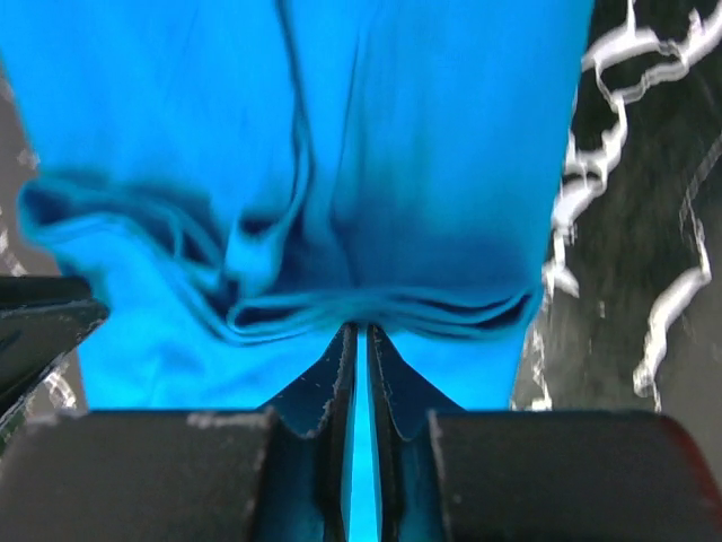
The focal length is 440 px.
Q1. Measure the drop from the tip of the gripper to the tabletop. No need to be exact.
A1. The tips are 0.03 metres up.

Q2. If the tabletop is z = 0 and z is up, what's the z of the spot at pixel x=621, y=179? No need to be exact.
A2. It's 0.00 metres up.

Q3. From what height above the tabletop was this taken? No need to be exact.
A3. It's 0.15 metres up.

